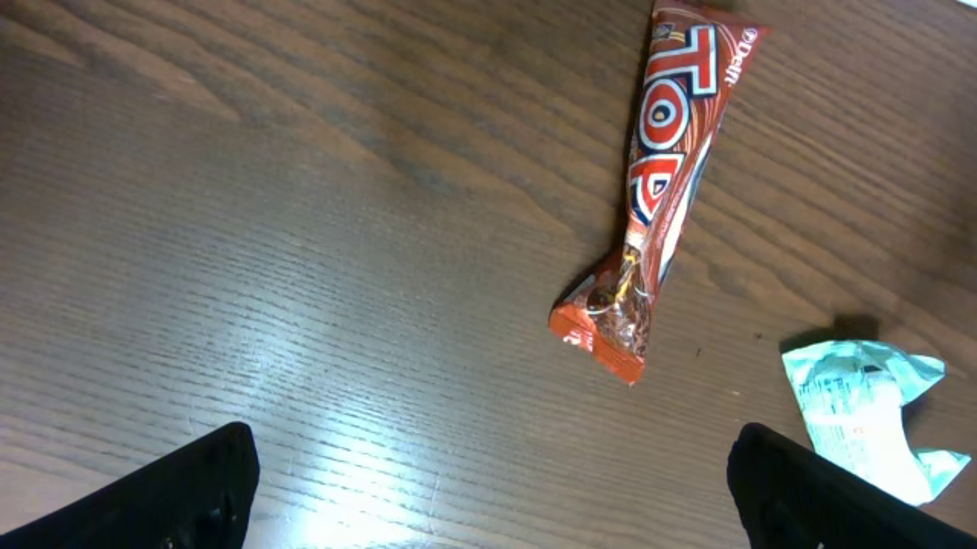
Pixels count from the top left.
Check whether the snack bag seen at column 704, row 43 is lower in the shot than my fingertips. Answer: no
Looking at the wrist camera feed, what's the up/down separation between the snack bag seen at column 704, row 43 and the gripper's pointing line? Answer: up 6.9 cm
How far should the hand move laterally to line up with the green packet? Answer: right 19.4 cm
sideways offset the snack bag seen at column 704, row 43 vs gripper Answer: right 9.2 cm
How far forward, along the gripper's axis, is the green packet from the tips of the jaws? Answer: 14.0 cm
